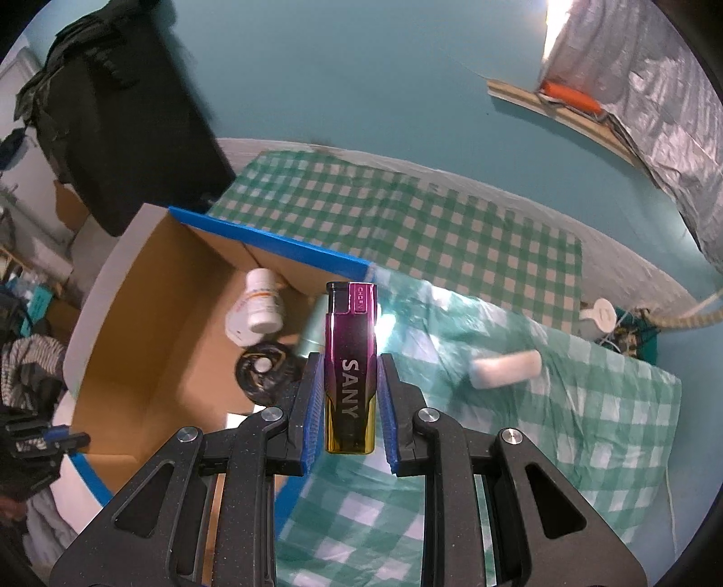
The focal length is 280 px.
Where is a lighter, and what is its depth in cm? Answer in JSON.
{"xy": [349, 367], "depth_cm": 10.5}
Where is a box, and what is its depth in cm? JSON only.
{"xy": [148, 288], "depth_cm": 23.9}
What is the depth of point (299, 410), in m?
0.08
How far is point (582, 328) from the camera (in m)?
0.68
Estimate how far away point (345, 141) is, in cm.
77.6
